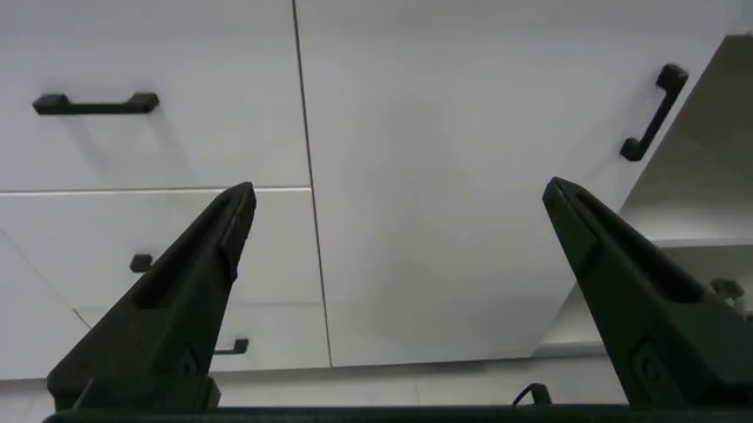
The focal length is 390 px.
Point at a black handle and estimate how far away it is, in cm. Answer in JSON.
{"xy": [53, 103], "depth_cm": 34.8}
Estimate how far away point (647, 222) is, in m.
0.591
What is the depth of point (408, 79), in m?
0.361
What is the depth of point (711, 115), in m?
0.740
